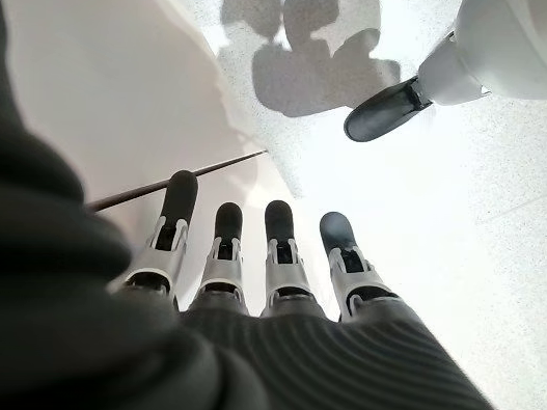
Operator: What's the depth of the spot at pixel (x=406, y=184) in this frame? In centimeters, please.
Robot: Approx. 57.7 centimeters
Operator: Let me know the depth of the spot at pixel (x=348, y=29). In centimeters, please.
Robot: Approx. 54.4 centimeters
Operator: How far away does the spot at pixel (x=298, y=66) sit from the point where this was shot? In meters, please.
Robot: Approx. 0.557 meters
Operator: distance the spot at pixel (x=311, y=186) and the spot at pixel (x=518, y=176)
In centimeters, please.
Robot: Approx. 32.3 centimeters
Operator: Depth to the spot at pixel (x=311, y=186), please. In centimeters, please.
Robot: Approx. 58.8 centimeters
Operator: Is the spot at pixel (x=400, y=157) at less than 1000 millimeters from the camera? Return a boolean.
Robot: True
